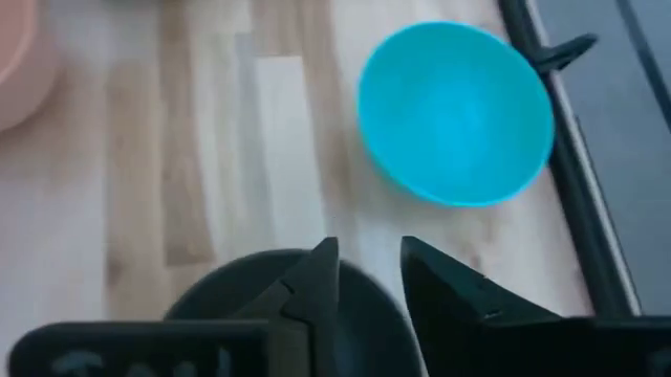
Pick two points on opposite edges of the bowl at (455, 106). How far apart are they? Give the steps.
Physical size ~ 14.7 cm
Edge pixels: (359, 114), (552, 114)
Apparent size = 552 - 359 = 193 px
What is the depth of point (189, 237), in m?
0.275
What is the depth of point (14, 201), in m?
0.265
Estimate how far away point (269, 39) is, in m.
0.333
